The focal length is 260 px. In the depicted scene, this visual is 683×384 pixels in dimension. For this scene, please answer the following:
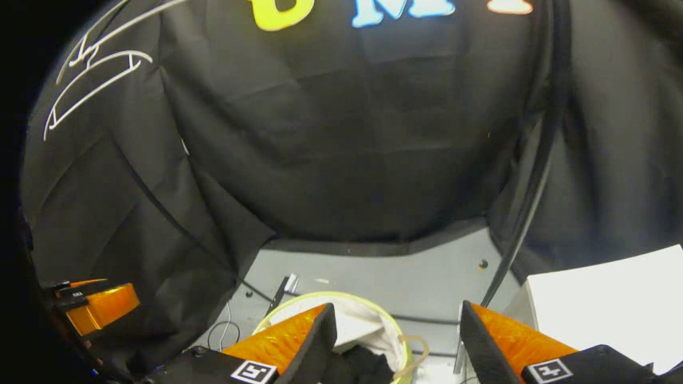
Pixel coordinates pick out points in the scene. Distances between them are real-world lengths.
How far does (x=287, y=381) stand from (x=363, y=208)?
103.6cm

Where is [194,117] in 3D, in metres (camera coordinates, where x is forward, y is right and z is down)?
(0.945, -0.670, -0.365)

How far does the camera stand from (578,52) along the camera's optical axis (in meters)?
0.404

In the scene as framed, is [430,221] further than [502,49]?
Yes

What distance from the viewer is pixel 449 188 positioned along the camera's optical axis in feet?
3.229

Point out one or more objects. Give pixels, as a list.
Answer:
- dark garment (356, 372)
- white box (615, 303)

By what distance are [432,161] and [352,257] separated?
64.4 centimetres

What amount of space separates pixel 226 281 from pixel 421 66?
55.57 inches

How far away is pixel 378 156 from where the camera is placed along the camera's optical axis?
0.937 metres

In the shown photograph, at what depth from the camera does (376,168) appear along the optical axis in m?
0.968

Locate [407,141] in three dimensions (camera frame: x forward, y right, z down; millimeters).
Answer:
(879, 232, -209)

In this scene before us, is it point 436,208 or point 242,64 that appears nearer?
point 242,64

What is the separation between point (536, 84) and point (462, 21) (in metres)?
0.369

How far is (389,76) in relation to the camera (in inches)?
30.05

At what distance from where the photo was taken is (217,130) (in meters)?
0.975

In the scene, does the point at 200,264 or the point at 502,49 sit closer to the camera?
the point at 502,49

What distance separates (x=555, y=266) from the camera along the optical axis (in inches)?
27.17

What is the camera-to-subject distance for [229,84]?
34.26 inches
